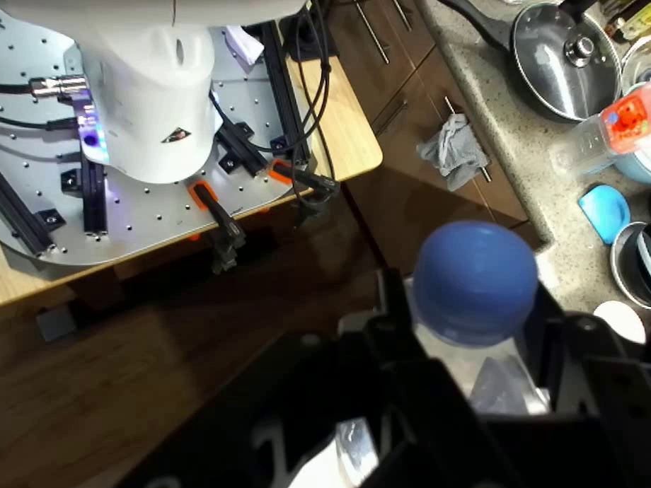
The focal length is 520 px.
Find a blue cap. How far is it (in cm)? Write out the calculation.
Location: (477, 271)
Opposite edges: (459, 344), (489, 224)
Apparent size = √((489 - 459)² + (344 - 224)²) = 124 px
True size ≈ 3.5 cm
Distance = focal length · true size / apparent size = 520 · 3.5 / 124 = 14.7 cm
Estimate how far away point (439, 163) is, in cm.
111.0
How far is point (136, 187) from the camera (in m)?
0.701
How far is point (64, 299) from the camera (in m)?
1.391
